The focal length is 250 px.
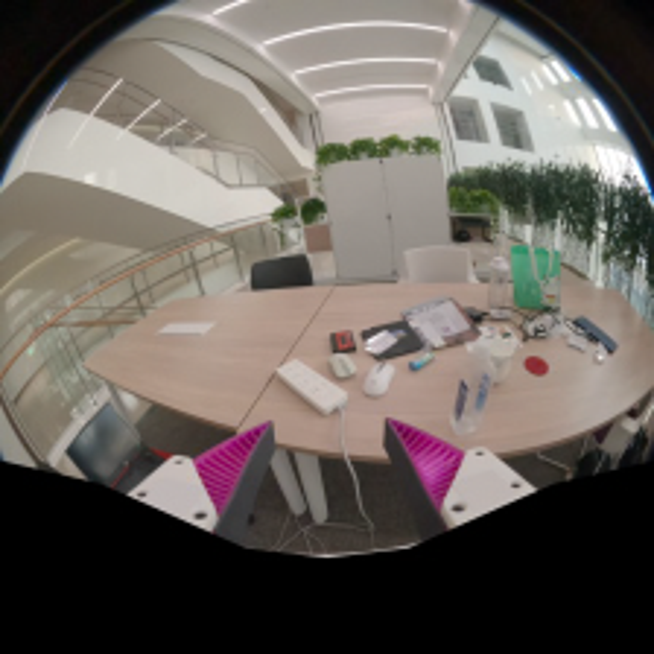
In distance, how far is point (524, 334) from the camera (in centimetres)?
69.2

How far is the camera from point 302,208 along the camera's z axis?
10.614 ft

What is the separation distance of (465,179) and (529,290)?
16.379 ft

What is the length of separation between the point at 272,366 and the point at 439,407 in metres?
0.511

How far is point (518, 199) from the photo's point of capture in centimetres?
287.3

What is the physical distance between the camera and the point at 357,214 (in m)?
2.977

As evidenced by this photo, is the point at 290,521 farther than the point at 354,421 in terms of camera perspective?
Yes

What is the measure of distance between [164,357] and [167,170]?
2.994 meters

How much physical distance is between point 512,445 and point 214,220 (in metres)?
4.266

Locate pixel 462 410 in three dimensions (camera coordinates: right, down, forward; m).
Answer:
(0.252, 0.159, 0.414)

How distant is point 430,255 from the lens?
4.184 feet

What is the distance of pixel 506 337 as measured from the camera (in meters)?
0.710

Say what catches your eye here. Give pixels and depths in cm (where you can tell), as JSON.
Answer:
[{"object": "cup", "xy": [491, 343]}, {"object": "long wooden table", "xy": [205, 351], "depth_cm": 94.8}, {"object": "white chair", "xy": [439, 264], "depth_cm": 127.6}, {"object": "tall green bottle", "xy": [529, 278], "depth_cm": 80.6}, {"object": "black chair", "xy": [281, 270], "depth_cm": 183.0}, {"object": "white keyboard", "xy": [310, 383], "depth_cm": 65.2}]

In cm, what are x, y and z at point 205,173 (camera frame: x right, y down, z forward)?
(-200.2, -247.6, 324.6)

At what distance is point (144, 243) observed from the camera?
2.901 m

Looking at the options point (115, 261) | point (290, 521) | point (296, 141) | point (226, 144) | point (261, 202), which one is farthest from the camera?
point (296, 141)

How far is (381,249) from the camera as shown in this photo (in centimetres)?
312.0

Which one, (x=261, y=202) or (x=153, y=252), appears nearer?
(x=153, y=252)
